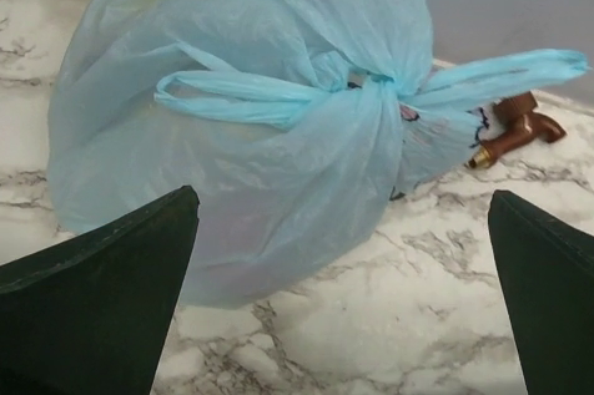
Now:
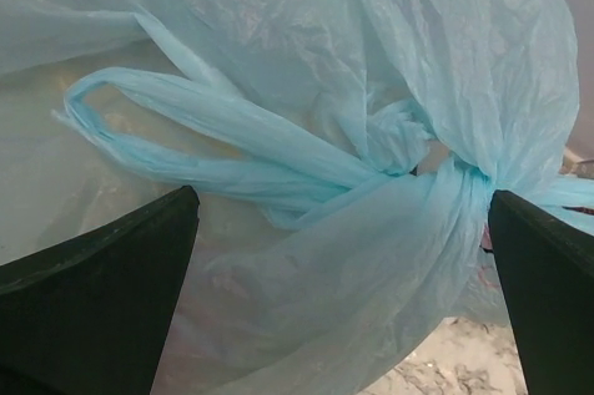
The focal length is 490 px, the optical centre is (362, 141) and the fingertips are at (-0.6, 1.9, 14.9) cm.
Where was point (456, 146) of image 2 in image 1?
[365, 64]
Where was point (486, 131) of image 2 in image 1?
[377, 51]
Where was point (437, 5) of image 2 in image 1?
out of view
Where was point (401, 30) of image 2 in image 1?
[312, 12]
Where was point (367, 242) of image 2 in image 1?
[329, 124]
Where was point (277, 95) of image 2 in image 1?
[261, 64]
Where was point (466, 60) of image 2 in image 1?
[351, 16]
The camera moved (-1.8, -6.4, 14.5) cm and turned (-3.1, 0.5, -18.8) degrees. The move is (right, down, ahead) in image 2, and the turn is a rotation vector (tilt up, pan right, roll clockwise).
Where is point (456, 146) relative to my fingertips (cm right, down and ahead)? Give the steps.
Same point in image 1: (365, 64)
Lens distortion: small
Without the rotation = (365, 64) rotated by (3.1, -0.5, 18.8) degrees = (390, 42)
Shift in y = 42 - 146 = -104 px
Pixels from centre = 42 - 141 = -99 px
Depth = (focal length * move down - pixels from centre * move ahead) / shift = (490 * (-6.4) - (-99) * 14.5) / (-104) = (-3136 - (-1435.5)) / (-104) = -1700.5 / (-104) = 16.4 cm
Right of the camera = (x - centre x) * depth / focal length = (456 - 362) * 16.4 / 490 = 3.1 cm
Down from the camera = (y - centre y) * depth / focal length = (146 - 141) * 16.4 / 490 = 0.2 cm
From the fingertips = (right, down, depth) - fingertips = (3.1, 0.2, 16.4) - (-0.6, 1.9, 14.9) = (3.7, -1.7, 1.5) cm
If I closed now, would that point be between the fingertips? no
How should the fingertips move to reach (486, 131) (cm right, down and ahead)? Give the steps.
Same point in image 1: (377, 51)
Lens distortion: small
Without the rotation = (377, 51) rotated by (3.1, -0.5, 18.8) degrees = (406, 33)
Shift in y = 33 - 131 = -98 px
Pixels from centre = 33 - 141 = -108 px
Depth = (focal length * move down - pixels from centre * move ahead) / shift = (490 * (-6.4) - (-108) * 14.5) / (-98) = (-3136 - (-1566)) / (-98) = -1570 / (-98) = 16.0 cm
Right of the camera = (x - centre x) * depth / focal length = (486 - 362) * 16.0 / 490 = 4.0 cm
Down from the camera = (y - centre y) * depth / focal length = (131 - 141) * 16.0 / 490 = -0.3 cm
From the fingertips = (right, down, depth) - fingertips = (4.0, -0.3, 16.0) - (-0.6, 1.9, 14.9) = (4.6, -2.2, 1.1) cm
If I closed now, would that point be between the fingertips? no
